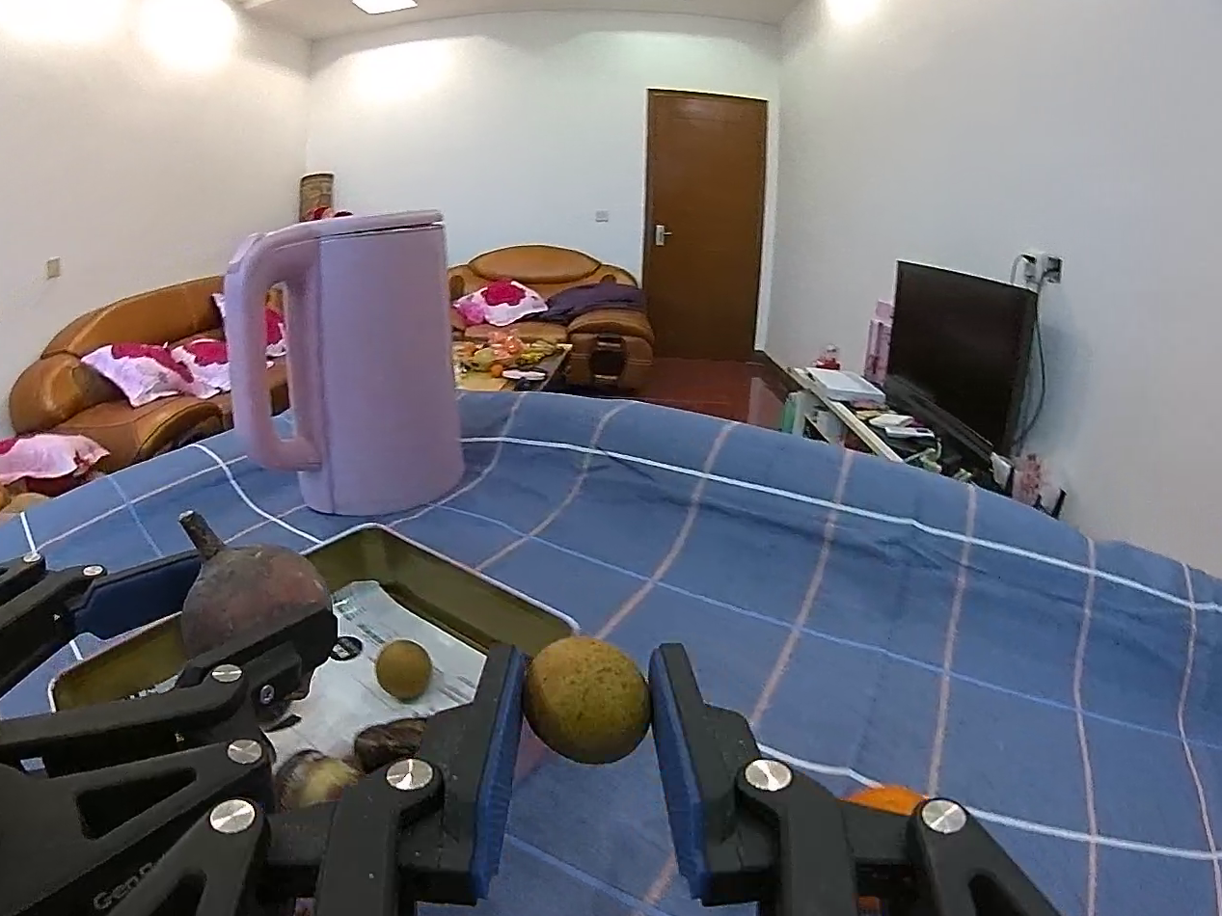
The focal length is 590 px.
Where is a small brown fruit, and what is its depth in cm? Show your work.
Pixel: (403, 671)
Opposite edges: (376, 656), (430, 683)
Apparent span = √((430 − 376)² + (683 − 656)²) = 60 px
True span ≈ 2.6 cm
Depth = focal length × true span ÷ apparent span = 590 × 2.6 ÷ 60 = 25.6 cm
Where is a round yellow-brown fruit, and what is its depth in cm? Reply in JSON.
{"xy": [586, 700], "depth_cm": 10.7}
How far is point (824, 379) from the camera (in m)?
2.012
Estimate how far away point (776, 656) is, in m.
0.284
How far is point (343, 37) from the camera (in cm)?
326.0
